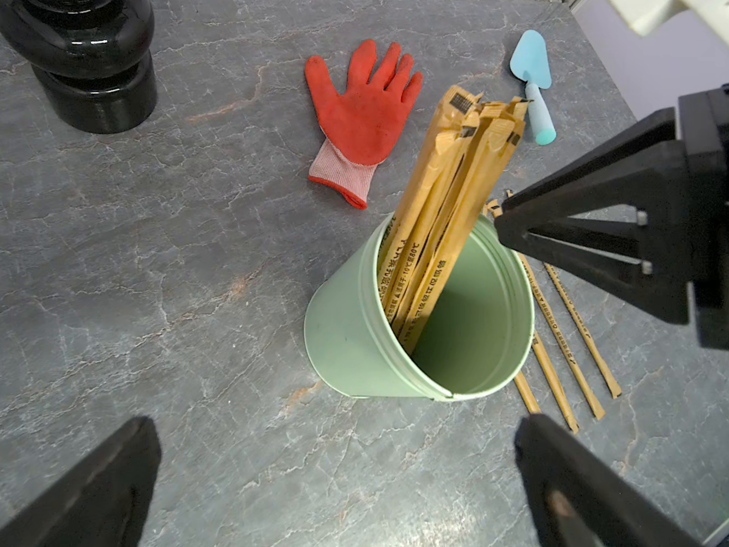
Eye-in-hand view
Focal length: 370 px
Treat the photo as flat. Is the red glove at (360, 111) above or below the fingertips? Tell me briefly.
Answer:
The red glove at (360, 111) appears above the fingertips in the photo.
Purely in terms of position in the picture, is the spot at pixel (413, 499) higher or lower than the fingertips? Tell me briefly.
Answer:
The spot at pixel (413, 499) is lower in the picture.
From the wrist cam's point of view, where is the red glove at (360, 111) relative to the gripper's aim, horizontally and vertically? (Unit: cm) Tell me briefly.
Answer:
Needs 3.6 cm right and 0.3 cm up to point at the red glove at (360, 111).
